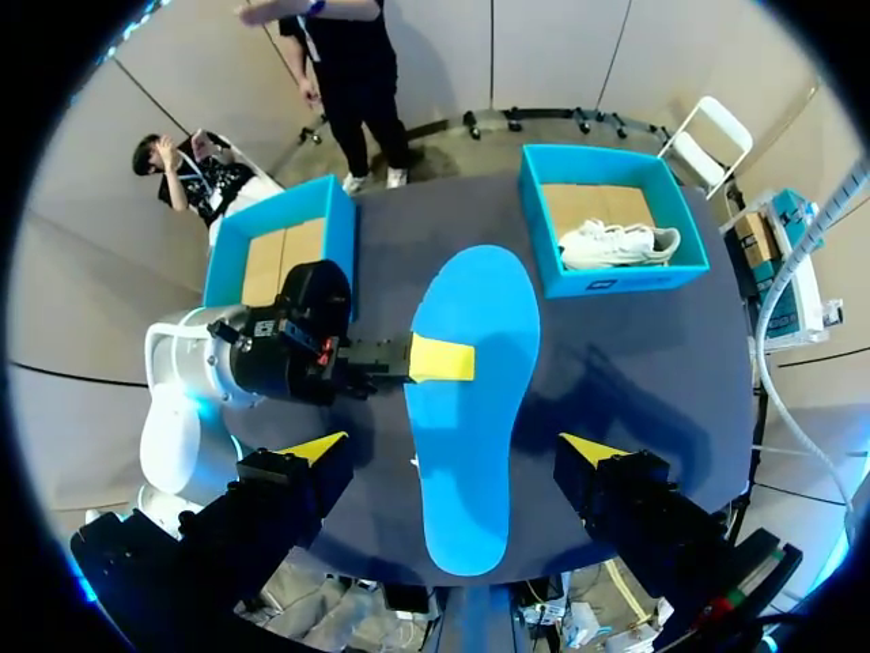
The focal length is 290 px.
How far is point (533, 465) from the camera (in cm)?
51.9
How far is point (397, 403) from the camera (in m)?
0.561
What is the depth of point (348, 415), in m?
0.564
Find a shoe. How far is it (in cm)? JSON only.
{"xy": [596, 245], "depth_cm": 50.2}
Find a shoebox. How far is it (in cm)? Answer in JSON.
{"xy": [600, 170], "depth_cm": 54.8}
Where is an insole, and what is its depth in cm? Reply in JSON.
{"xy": [479, 305], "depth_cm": 19.7}
